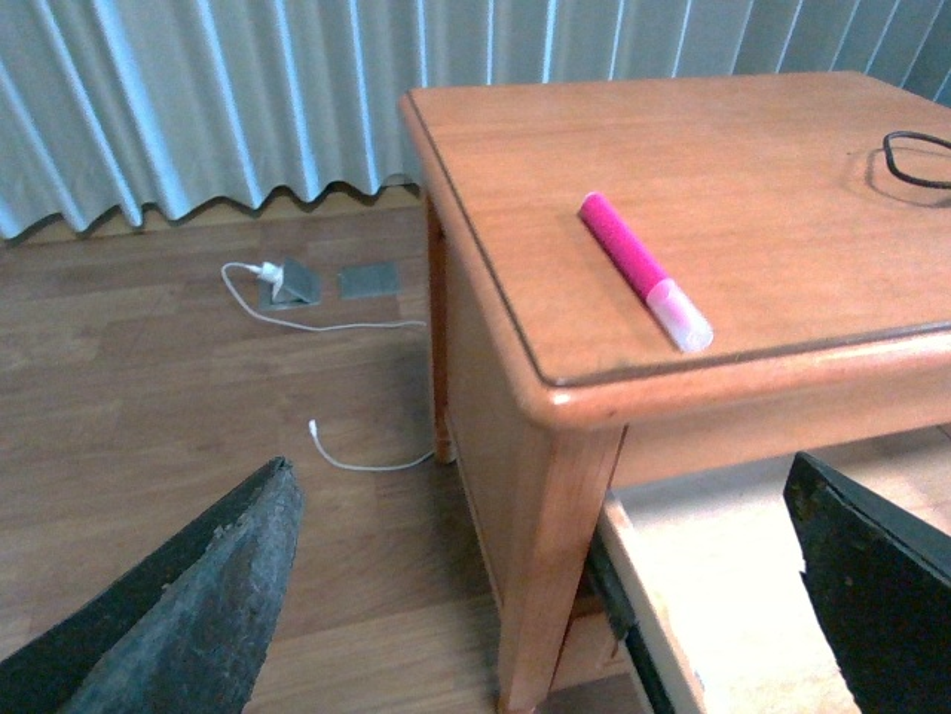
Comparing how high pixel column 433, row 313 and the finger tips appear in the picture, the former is higher.
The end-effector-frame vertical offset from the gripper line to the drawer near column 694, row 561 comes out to 0.258 m down.
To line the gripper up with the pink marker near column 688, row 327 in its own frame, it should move 0.087 m to the right and 0.049 m down.
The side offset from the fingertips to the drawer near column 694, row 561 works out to 0.146 m to the right.
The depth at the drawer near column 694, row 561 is 0.415 m.
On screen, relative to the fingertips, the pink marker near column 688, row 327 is higher.
